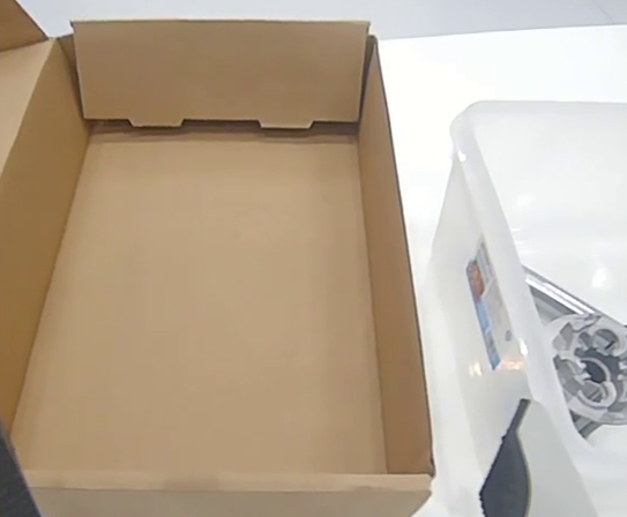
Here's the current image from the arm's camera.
Prompt: please estimate depth for the surface at [229, 373]
In m, please.
Response: 0.305 m

Prompt: depth of the surface at [246, 246]
In m, please.
Response: 0.364 m

Prompt: The surface at [434, 354] — depth? In m, please.
Response: 0.327 m

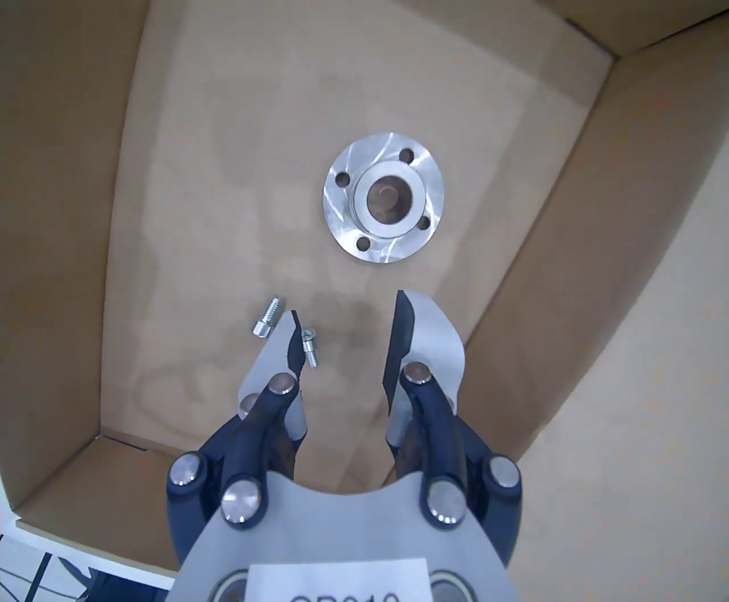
Prompt: please estimate depth for the flange at [382, 197]
In m, please.
Response: 0.127 m

Prompt: depth of the surface at [126, 504]
In m, please.
Response: 0.143 m

Prompt: The surface at [132, 562] — depth? In m, please.
Response: 0.121 m

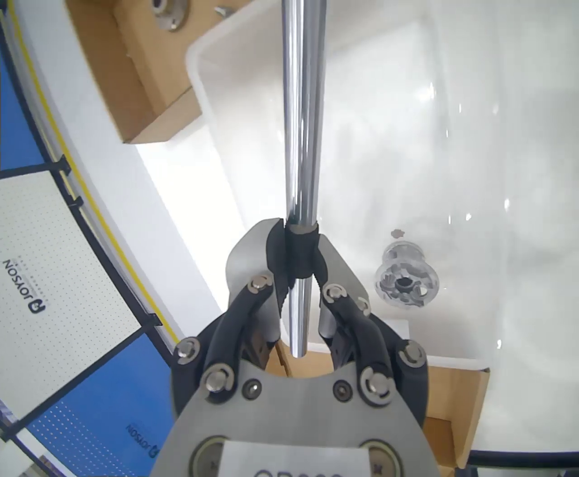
Prompt: please estimate depth for the ribbed silver pulley at [405, 280]
In m, please.
Response: 0.201 m

Prompt: depth of the surface at [139, 277]
In m, please.
Response: 1.324 m

Prompt: The surface at [464, 407] — depth? In m, please.
Response: 0.234 m

